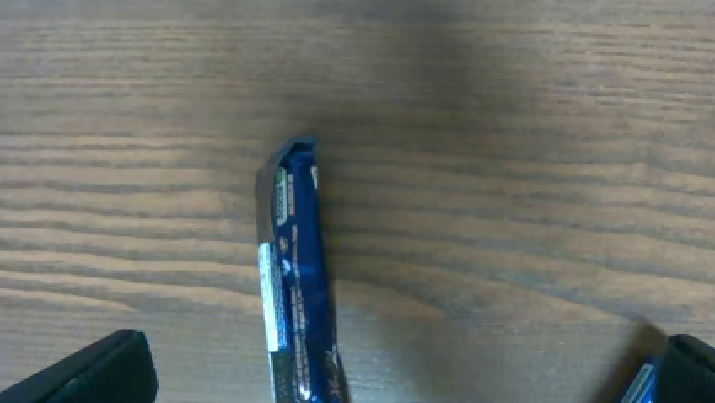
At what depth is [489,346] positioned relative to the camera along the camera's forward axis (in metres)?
0.232

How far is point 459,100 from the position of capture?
0.255 meters

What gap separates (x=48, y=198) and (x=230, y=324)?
0.351 ft

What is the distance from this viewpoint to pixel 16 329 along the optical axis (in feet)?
0.836

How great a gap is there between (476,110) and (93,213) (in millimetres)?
184

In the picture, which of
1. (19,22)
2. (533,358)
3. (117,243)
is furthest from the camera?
(19,22)

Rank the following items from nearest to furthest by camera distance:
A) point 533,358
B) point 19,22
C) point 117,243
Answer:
point 533,358, point 117,243, point 19,22

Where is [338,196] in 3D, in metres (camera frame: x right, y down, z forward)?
(-0.008, -0.003, 0.252)

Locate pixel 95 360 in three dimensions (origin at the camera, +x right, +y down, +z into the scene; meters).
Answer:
(-0.039, 0.024, 0.086)

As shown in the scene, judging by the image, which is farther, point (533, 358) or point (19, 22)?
point (19, 22)

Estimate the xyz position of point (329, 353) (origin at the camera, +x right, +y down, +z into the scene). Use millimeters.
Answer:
(-11, 61, 227)

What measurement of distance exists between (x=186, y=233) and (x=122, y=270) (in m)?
0.032

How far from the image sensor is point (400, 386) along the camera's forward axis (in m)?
0.232

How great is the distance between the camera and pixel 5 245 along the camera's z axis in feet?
0.865

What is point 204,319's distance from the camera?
0.247 m

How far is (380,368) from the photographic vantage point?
235 millimetres

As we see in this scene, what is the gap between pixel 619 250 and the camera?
234mm

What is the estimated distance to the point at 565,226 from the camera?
23.8cm

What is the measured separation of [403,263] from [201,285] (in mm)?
90

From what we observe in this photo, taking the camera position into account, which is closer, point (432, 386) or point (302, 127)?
point (432, 386)

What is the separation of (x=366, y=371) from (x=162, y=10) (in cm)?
20.3

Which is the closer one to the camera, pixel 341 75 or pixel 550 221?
pixel 550 221

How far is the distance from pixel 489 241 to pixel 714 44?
0.148 m
